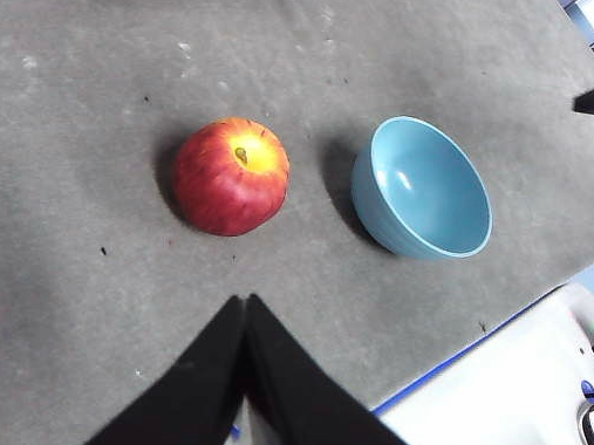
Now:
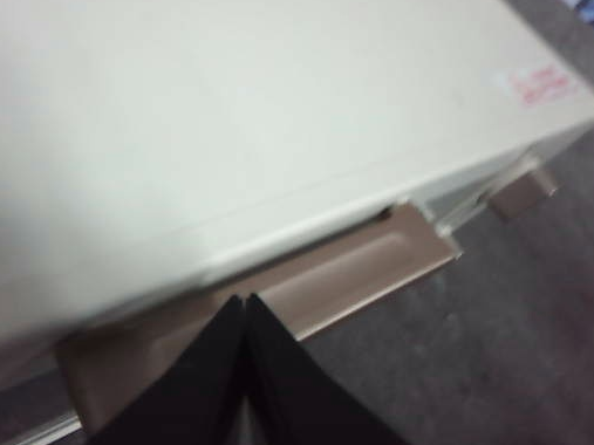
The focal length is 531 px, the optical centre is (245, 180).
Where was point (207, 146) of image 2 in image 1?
out of view
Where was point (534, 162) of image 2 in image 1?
out of view
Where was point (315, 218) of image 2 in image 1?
out of view
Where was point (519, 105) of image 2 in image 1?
out of view
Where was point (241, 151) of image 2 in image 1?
out of view
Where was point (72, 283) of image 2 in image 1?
out of view
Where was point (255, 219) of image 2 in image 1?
out of view
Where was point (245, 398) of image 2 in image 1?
on the gripper
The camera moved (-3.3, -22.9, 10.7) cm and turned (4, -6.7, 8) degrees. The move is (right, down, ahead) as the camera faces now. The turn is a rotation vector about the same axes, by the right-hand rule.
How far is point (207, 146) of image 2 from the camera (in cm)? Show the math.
Match in image 1: out of view, so can't triangulate
Estimated depth: about 16.9 cm
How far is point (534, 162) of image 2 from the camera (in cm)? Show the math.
Match in image 1: out of view, so can't triangulate
Estimated depth: about 27.8 cm
